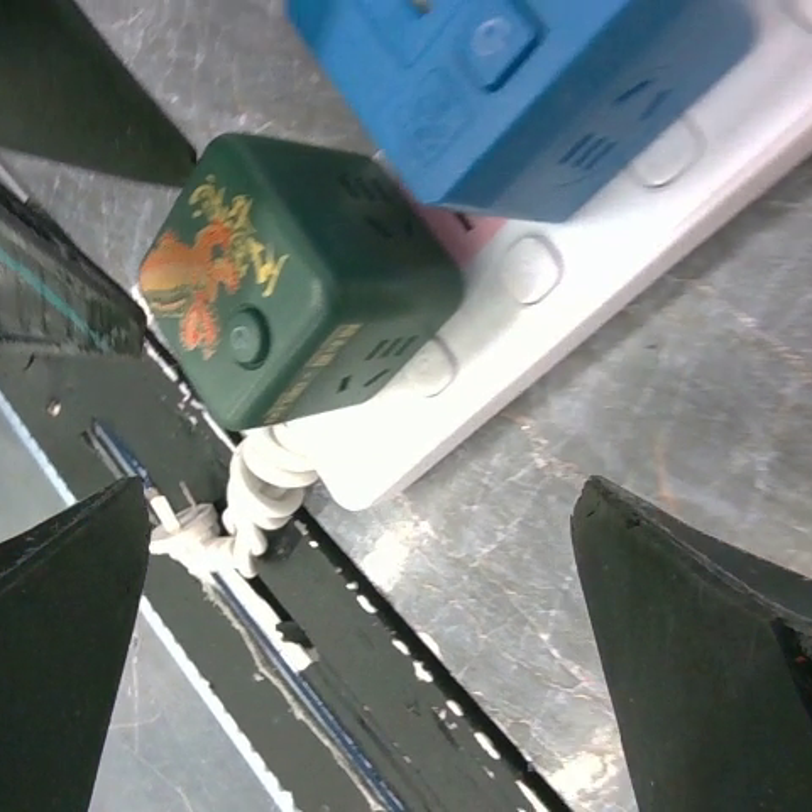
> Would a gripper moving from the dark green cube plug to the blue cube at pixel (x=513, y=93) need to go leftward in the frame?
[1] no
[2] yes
[1]
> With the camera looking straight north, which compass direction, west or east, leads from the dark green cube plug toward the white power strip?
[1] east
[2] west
[1]
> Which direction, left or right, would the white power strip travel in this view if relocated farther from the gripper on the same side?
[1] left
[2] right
[2]
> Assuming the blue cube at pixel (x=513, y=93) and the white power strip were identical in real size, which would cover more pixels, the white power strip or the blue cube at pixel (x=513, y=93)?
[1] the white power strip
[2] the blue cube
[2]
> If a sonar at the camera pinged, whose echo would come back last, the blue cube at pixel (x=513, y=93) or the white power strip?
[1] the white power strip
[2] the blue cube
[1]
